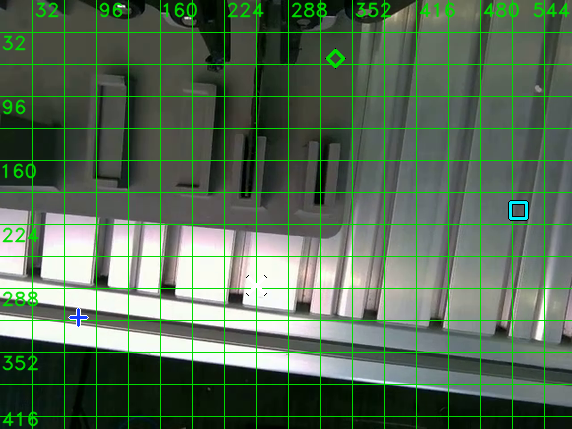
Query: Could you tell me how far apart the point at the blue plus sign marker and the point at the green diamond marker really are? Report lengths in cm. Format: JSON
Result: {"answer_cm": 20.8}
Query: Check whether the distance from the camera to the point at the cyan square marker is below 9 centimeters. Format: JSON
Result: {"answer": false}
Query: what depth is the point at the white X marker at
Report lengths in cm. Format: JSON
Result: {"answer_cm": 20.2}
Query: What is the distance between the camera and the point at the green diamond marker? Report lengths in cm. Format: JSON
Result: {"answer_cm": 19.3}
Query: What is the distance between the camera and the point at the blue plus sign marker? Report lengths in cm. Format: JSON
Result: {"answer_cm": 20.5}
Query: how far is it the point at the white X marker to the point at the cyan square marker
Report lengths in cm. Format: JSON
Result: {"answer_cm": 15.4}
